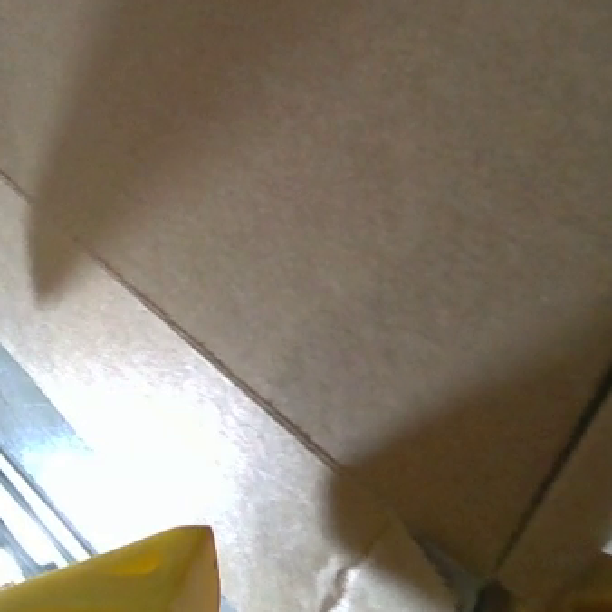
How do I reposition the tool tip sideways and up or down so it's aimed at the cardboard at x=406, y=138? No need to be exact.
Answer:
1 centimetre to the right / 6 centimetres up
